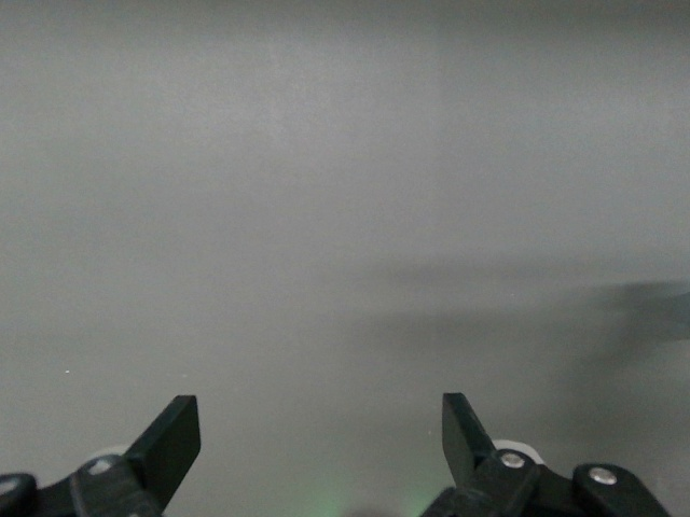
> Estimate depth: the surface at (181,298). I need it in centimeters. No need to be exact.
61 centimeters
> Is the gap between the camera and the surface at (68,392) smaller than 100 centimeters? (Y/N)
Y
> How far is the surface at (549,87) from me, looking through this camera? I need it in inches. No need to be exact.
21 inches
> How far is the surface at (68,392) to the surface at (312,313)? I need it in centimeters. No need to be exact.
41 centimeters
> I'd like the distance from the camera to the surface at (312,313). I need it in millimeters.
609 millimeters
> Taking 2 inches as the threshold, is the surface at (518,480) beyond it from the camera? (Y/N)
Y
